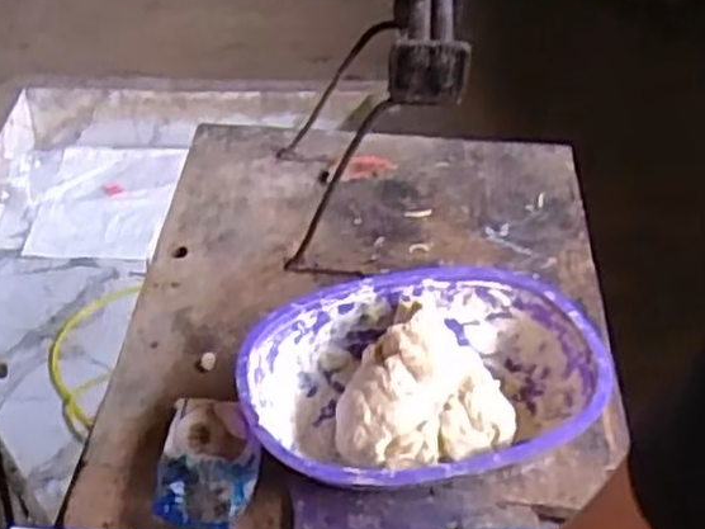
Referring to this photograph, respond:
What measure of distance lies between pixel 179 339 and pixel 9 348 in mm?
1263

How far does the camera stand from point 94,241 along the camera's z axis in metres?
2.310

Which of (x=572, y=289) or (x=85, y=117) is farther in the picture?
(x=85, y=117)

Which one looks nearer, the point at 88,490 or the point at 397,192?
the point at 88,490

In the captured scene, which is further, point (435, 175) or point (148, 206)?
point (148, 206)

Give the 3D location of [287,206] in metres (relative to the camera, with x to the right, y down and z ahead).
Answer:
(-0.076, -0.068, 1.027)

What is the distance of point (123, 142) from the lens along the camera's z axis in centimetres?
251.2

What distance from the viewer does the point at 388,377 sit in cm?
75.4

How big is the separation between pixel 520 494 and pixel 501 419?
0.069 meters

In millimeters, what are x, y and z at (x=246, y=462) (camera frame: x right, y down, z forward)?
(-88, 165, 733)

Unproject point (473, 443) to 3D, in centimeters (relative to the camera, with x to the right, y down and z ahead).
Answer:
(9.6, 14.2, 71.9)

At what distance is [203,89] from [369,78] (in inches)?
17.76

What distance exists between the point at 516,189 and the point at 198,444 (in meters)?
0.521

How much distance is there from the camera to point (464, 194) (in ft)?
3.464

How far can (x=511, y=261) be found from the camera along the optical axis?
0.970 m

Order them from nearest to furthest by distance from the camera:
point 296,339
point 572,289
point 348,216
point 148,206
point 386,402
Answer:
point 386,402 → point 296,339 → point 572,289 → point 348,216 → point 148,206

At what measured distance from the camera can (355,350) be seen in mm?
848

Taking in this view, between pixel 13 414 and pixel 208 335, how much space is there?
121.0 centimetres

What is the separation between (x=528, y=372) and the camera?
2.756 ft

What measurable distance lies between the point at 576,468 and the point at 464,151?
1.533 ft

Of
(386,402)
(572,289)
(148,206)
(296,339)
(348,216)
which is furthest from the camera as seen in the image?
(148,206)

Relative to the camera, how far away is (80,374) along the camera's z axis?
1.890m

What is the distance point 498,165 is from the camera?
3.610 ft
